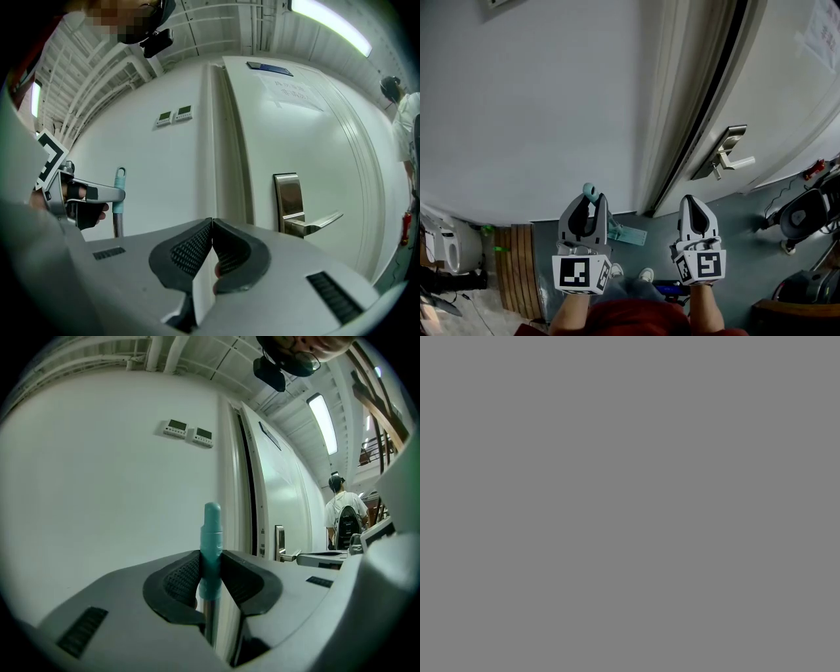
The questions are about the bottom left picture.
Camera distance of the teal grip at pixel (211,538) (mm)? 98
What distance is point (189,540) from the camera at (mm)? 271
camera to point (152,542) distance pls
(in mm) 227
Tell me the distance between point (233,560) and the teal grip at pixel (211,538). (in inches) 1.2
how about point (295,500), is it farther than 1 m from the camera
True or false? False.
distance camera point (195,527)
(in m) 0.287
